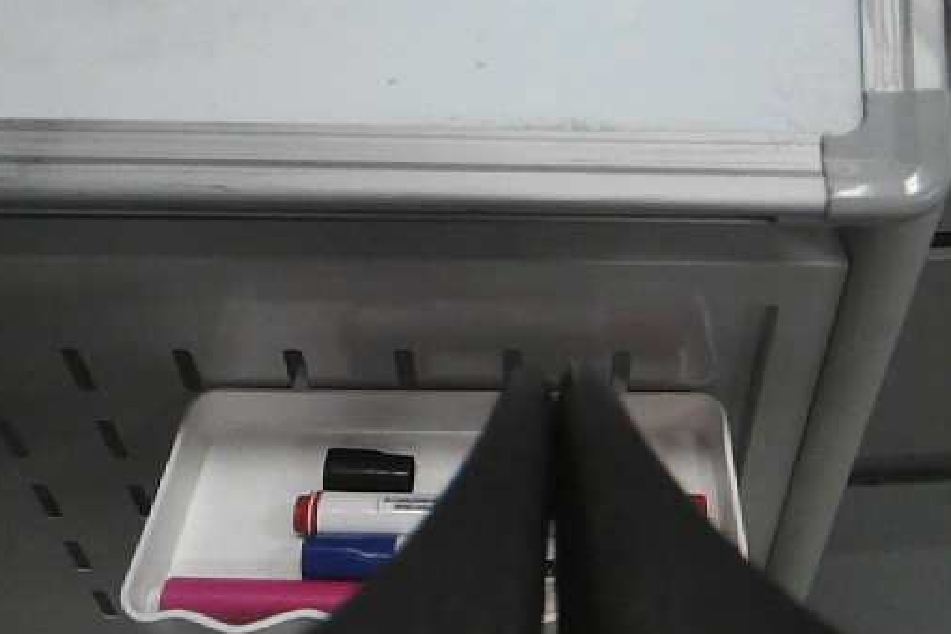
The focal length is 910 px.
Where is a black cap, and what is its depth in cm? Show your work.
Position in the image: (351, 468)
Endpoints: (323, 469), (413, 469)
Size in pixels = 413 − 323 = 90 px
Real size ≈ 3.4 cm
Distance = focal length × real size ÷ size in pixels = 910 × 3.4 ÷ 90 = 34.4 cm
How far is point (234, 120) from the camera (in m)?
0.228
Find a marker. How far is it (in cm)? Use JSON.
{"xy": [234, 599], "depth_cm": 30.1}
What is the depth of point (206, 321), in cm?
33.1
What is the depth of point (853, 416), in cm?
34.5
